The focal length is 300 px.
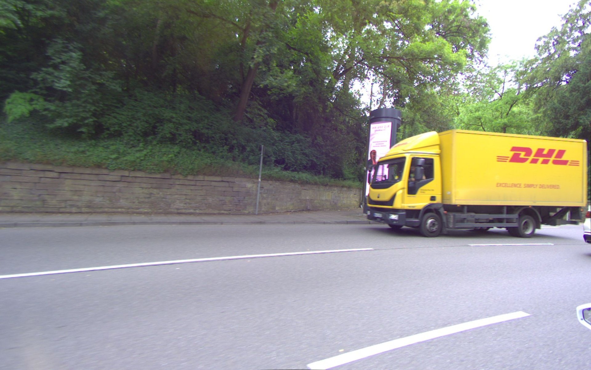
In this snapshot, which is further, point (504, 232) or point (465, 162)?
point (504, 232)

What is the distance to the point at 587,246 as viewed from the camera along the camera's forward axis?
7.50 meters

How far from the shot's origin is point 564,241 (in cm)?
897

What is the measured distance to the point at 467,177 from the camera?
31.0 feet

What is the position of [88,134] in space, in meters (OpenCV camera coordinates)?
(-7.93, -1.91, 11.51)

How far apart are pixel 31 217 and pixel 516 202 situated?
14.5 meters

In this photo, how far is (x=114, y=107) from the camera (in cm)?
1189

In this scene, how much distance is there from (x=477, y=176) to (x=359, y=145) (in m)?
15.3

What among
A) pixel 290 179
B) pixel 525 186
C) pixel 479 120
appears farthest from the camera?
pixel 479 120

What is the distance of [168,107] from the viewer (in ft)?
41.6

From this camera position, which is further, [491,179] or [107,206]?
[107,206]

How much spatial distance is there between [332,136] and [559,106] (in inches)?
922

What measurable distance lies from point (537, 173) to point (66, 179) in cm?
1589

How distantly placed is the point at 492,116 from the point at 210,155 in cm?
3940

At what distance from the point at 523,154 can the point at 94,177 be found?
1464cm

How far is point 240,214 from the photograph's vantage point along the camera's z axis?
1172 centimetres

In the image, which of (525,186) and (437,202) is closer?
(437,202)

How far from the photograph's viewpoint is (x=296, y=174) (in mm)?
15568

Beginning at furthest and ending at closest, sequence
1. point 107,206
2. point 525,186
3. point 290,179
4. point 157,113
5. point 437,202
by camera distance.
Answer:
point 290,179, point 157,113, point 107,206, point 525,186, point 437,202

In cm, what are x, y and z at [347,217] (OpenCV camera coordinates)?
(196, 116, 1205)

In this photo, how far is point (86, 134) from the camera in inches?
450

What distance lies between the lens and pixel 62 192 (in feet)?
33.6

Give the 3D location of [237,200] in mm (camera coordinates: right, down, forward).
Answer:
(-2563, 558, 12918)
